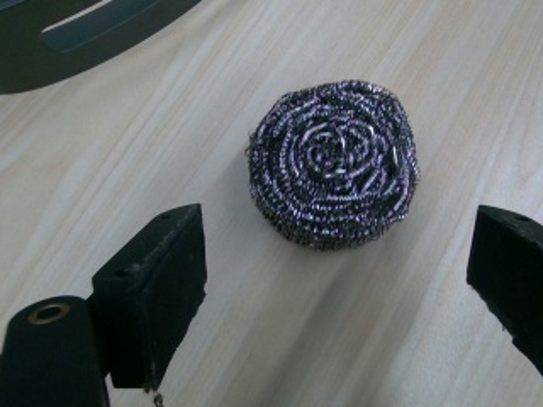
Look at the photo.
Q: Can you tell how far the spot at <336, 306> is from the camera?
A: The spot at <336, 306> sits 140 mm from the camera.
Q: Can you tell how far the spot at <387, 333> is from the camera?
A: The spot at <387, 333> sits 136 mm from the camera.
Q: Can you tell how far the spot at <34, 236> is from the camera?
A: The spot at <34, 236> sits 158 mm from the camera.
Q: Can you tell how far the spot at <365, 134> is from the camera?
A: The spot at <365, 134> sits 114 mm from the camera.
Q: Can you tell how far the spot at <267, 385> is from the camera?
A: The spot at <267, 385> sits 135 mm from the camera.
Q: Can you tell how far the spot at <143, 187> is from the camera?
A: The spot at <143, 187> sits 159 mm from the camera.
